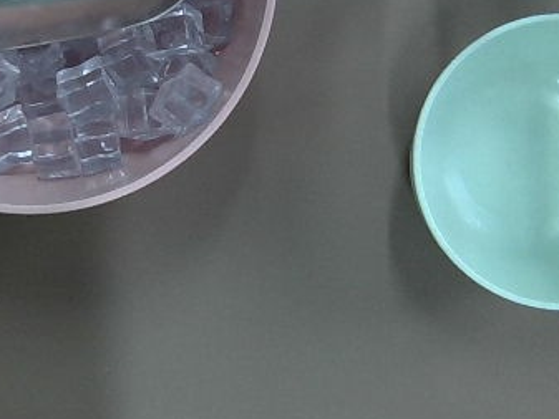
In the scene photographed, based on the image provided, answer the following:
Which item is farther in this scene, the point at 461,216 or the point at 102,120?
the point at 461,216

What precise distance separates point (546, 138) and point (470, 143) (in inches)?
1.57

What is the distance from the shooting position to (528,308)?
428mm

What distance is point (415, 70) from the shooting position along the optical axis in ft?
1.376

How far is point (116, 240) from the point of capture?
1.311 feet

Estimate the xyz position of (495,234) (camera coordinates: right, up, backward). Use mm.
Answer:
(111, -13, -416)

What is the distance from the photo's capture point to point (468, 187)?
41.8 cm

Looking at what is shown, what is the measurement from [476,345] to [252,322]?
0.390 feet

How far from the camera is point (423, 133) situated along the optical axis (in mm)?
366

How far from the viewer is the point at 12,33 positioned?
1.041 feet

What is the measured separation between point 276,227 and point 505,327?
0.132m

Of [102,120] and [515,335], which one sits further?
[515,335]

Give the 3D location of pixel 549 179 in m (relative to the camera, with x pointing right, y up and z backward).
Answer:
(0.140, 0.016, -0.421)

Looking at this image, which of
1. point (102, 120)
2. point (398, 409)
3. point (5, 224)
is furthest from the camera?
point (398, 409)

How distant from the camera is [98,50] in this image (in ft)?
1.118

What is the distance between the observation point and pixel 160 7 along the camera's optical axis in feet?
1.034

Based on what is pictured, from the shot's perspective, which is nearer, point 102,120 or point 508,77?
point 102,120

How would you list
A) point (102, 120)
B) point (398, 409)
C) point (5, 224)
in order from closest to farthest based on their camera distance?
1. point (102, 120)
2. point (5, 224)
3. point (398, 409)

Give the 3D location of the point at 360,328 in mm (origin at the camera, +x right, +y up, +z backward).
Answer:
(42, -63, -416)

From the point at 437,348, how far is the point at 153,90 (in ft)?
0.671

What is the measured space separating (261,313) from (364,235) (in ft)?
0.225

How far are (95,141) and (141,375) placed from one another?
5.16 inches

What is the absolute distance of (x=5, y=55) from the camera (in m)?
0.332
